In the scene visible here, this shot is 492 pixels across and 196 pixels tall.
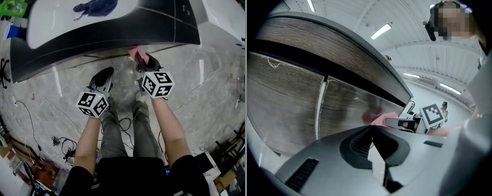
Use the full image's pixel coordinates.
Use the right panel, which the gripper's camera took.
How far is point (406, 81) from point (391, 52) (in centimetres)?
269.9

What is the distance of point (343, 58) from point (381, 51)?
159.93 inches

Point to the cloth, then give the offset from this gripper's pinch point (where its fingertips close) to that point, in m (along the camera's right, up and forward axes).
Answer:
(381, 119), offset (0.037, -0.030, 0.101)

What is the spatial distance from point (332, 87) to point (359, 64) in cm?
6.9

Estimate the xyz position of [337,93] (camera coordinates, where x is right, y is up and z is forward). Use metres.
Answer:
(-0.068, 0.009, 0.111)

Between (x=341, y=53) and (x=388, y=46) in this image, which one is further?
(x=388, y=46)

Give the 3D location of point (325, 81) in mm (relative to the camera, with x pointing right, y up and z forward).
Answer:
(-82, 31, 90)

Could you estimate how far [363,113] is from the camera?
172 millimetres

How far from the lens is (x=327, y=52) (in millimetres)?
67

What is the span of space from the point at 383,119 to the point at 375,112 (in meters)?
0.047

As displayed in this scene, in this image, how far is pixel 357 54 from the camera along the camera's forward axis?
91mm

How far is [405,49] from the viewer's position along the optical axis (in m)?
1.951

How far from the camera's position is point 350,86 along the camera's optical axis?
0.390ft

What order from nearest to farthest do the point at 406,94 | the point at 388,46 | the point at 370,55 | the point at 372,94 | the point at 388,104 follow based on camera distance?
the point at 370,55, the point at 372,94, the point at 388,104, the point at 406,94, the point at 388,46

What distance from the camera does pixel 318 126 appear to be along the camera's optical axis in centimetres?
11.6

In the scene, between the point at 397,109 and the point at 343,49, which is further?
the point at 397,109

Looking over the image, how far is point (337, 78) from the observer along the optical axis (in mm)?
101

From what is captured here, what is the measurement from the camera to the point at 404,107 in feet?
1.028
